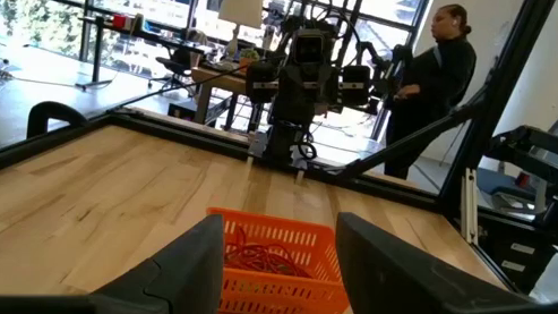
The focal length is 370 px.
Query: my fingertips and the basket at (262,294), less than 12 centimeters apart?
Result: no
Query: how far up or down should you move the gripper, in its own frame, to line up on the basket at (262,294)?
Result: down by 16.7 centimeters
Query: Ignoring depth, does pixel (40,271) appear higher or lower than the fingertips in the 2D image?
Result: lower
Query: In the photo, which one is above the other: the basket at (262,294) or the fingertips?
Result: the fingertips
